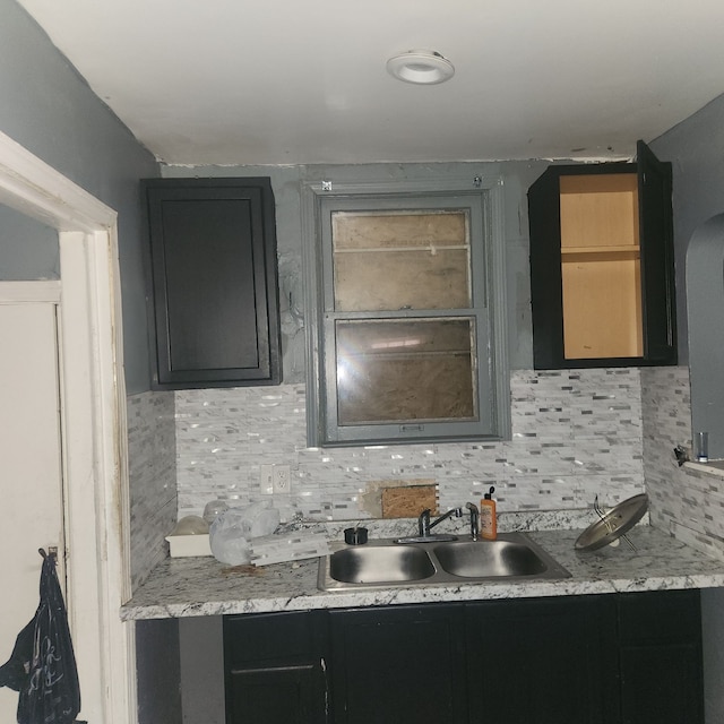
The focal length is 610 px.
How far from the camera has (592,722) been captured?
208 centimetres

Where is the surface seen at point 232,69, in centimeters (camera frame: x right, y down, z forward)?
(-37, -84, 176)

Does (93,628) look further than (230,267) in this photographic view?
No

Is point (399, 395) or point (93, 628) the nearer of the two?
point (93, 628)

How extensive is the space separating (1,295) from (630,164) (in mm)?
2375

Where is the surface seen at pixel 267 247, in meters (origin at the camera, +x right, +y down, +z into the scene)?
(-0.36, -0.43, 2.32)

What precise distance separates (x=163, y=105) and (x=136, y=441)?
3.72 feet

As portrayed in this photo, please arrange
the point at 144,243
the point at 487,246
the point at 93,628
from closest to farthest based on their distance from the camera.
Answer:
the point at 93,628, the point at 144,243, the point at 487,246

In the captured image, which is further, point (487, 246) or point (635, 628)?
point (487, 246)

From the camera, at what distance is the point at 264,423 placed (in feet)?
8.75

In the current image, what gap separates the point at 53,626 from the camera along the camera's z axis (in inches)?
71.4

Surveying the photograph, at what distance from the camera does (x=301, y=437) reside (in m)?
2.67

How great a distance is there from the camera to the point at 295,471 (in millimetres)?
2668

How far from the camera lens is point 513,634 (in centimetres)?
208

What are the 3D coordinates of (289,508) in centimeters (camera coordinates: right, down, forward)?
(-32, 64, 267)

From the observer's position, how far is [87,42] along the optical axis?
5.23 feet

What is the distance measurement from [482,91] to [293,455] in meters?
1.61

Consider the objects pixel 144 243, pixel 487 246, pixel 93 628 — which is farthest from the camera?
pixel 487 246

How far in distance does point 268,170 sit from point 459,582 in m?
1.84

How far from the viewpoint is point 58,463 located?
6.95 ft

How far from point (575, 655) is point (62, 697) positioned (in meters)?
1.64

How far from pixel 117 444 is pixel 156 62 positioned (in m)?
1.14

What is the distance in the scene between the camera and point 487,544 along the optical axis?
8.36 feet
